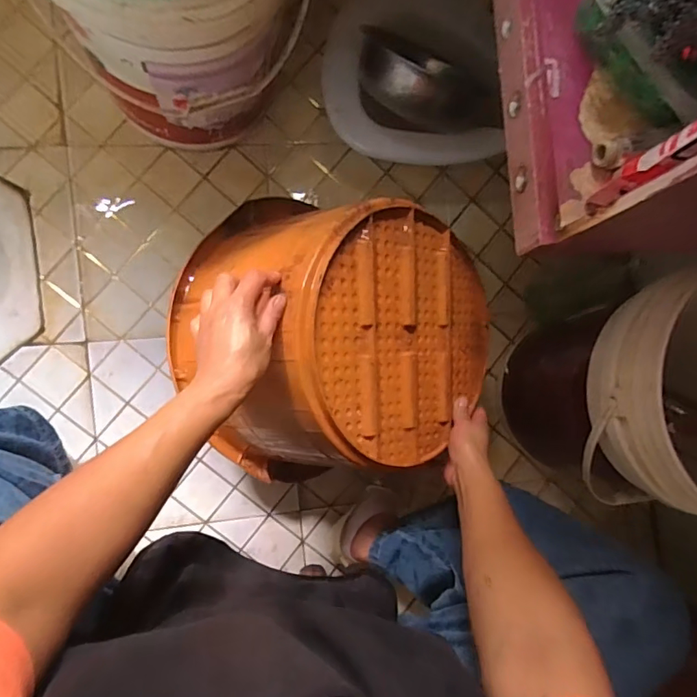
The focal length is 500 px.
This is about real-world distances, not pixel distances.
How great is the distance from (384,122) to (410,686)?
2.562 feet

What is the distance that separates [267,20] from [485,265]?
0.501m

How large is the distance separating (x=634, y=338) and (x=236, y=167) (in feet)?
2.096

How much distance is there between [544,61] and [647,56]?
8.3 cm

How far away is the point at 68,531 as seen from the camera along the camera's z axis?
0.948ft

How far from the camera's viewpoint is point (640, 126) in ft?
1.563

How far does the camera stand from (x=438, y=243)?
1.938 feet

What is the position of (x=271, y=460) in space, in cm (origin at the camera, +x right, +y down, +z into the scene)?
(-11.2, 16.3, 69.3)

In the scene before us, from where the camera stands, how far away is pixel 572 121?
0.466 metres

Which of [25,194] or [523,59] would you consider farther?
[25,194]

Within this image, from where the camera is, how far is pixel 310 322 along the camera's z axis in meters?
0.463

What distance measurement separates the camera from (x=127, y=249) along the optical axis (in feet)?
2.622

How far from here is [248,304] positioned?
1.421 feet

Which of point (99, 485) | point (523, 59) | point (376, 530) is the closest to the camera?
point (99, 485)

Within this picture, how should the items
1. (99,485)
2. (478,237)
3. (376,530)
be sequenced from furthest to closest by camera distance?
(478,237), (376,530), (99,485)

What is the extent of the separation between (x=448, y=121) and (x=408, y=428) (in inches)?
19.58

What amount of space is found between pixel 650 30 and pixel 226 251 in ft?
1.499

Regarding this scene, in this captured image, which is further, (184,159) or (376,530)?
(184,159)

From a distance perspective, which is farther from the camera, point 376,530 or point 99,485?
point 376,530

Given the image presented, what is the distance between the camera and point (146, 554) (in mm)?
506

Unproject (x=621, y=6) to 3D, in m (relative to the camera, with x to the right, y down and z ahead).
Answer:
(0.206, -0.255, 0.411)

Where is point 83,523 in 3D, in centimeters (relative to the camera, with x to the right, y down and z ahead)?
(-16.6, 11.1, 29.6)

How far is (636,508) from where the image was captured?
0.904m
